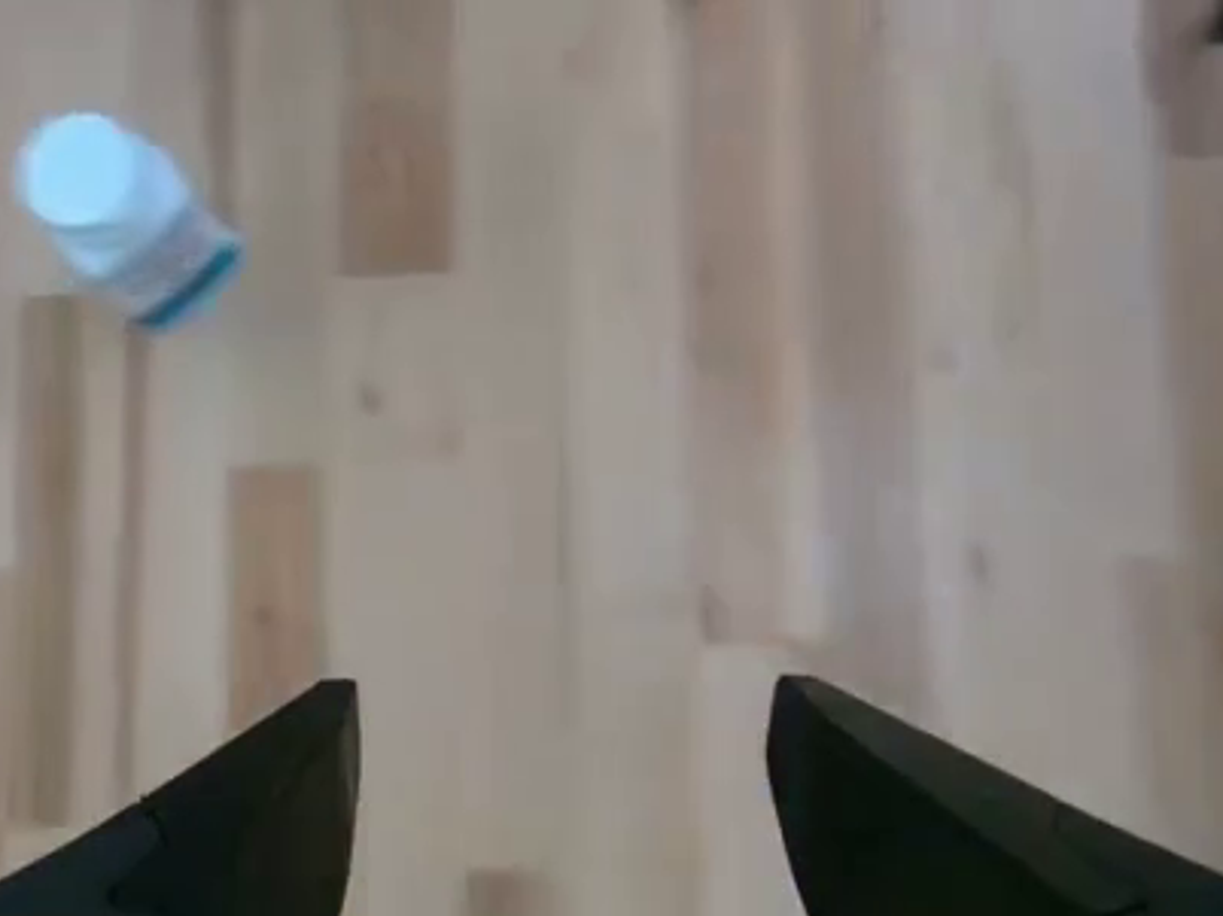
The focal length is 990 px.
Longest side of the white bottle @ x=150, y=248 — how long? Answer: roughly 8.4 centimeters
